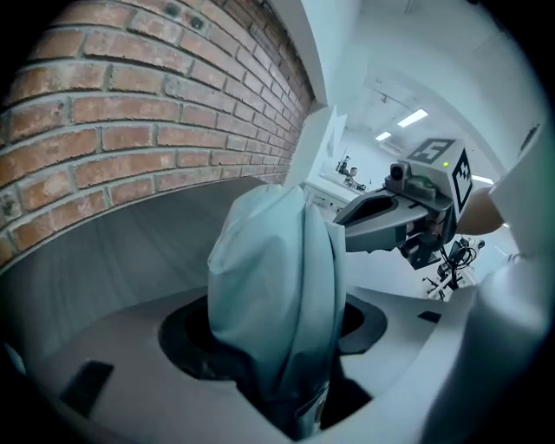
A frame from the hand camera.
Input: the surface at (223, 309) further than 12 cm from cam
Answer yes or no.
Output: No
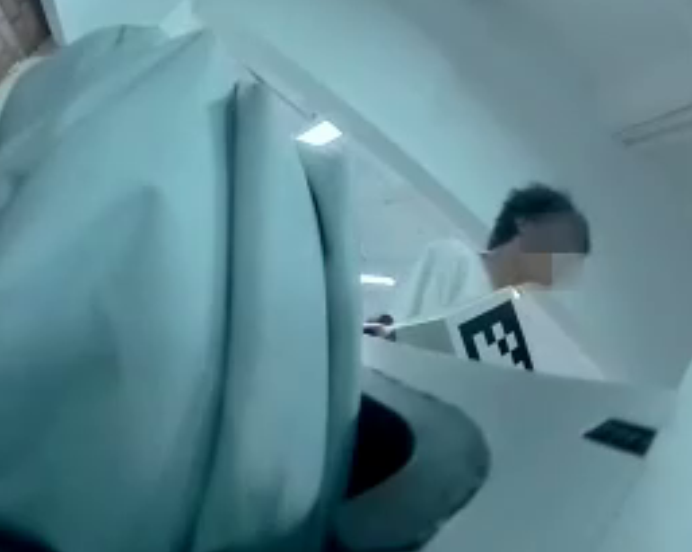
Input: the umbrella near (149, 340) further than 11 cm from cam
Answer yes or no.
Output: No
